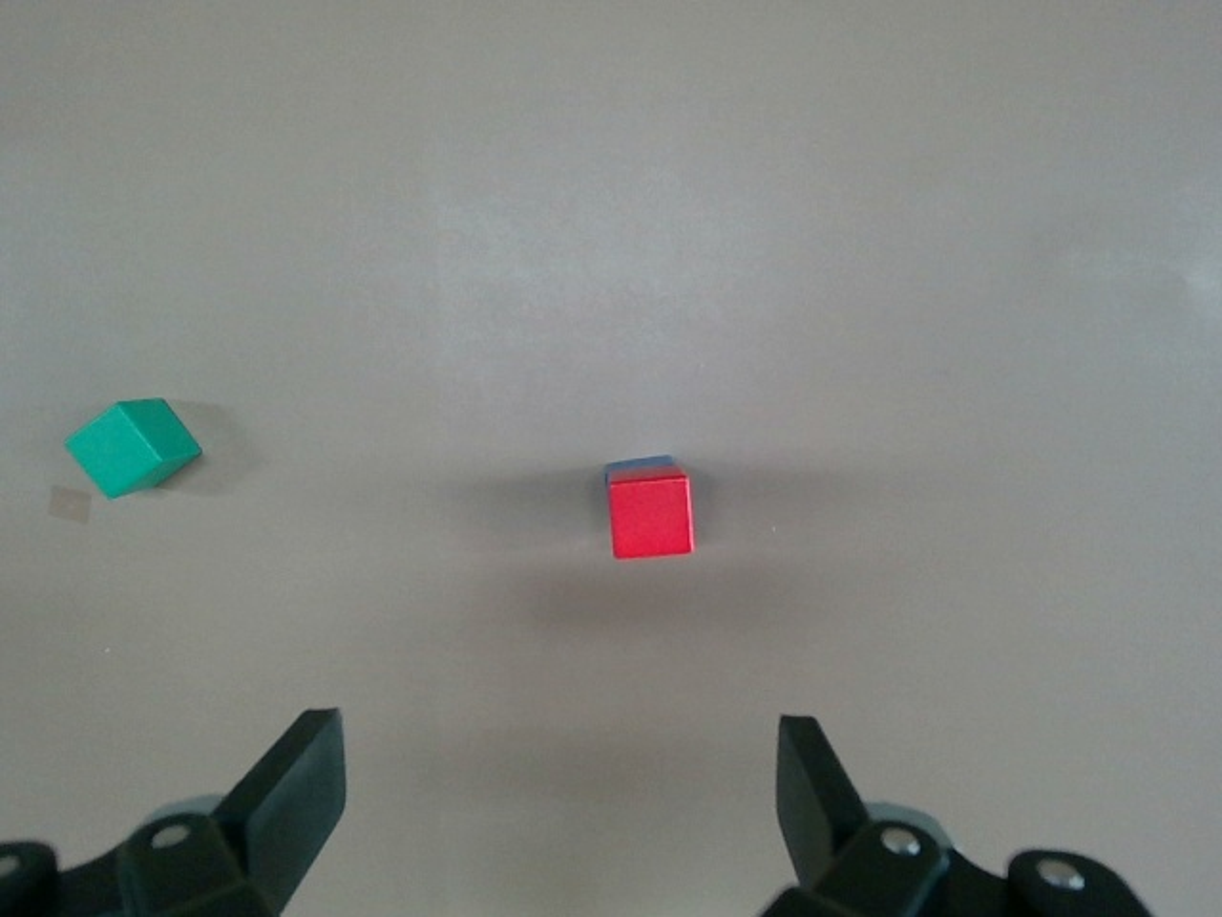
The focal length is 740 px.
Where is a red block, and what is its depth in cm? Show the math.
Position in the image: (650, 514)
Endpoints: (646, 470), (654, 556)
Span in the image = √((654 - 646)² + (556 - 470)²) = 86 px
Actual span ≈ 5.3 cm
Depth = focal length · actual span / span in the image = 740 · 5.3 / 86 = 45.6 cm
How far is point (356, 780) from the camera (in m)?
0.58
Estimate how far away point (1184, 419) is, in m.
0.55
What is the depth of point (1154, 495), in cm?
55.3
